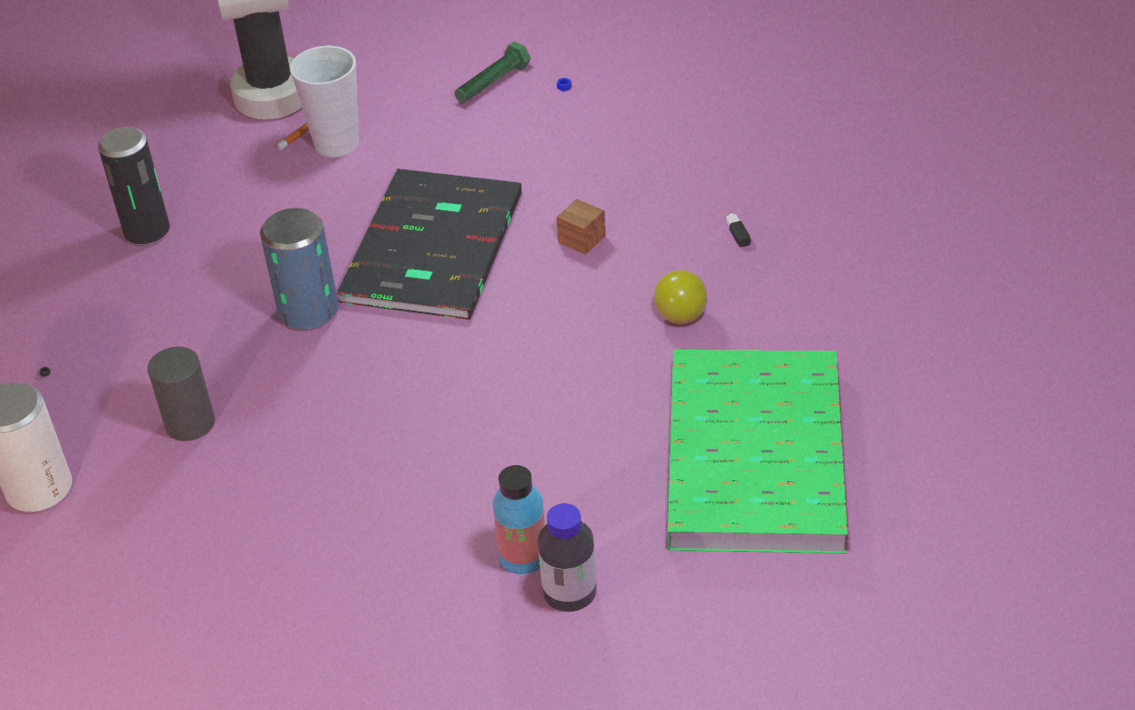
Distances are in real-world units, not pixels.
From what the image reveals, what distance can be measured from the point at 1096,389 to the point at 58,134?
4.139ft

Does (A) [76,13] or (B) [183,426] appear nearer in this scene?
(B) [183,426]

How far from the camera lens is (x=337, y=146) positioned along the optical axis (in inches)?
83.46

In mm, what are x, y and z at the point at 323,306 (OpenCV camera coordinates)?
(-260, -51, 1901)

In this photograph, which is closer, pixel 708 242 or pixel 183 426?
pixel 183 426

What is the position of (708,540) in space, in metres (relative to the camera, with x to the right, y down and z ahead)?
(0.132, 0.172, 1.664)

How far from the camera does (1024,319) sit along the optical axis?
187.3cm

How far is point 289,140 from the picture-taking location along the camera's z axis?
2.149 metres

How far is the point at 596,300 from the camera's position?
1929 mm

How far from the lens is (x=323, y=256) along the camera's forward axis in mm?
1866

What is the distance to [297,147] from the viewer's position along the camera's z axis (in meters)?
2.149

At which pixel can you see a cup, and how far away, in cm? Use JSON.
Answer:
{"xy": [328, 98], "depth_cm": 206.1}

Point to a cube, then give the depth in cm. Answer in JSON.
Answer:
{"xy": [581, 226], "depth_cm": 195.8}

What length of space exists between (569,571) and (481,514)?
16.0 cm

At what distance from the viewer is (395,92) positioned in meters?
2.219

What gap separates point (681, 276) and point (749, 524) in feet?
1.049

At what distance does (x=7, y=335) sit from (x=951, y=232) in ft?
3.411

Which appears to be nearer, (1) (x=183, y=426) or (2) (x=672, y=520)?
(2) (x=672, y=520)

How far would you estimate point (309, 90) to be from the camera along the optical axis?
2054 millimetres
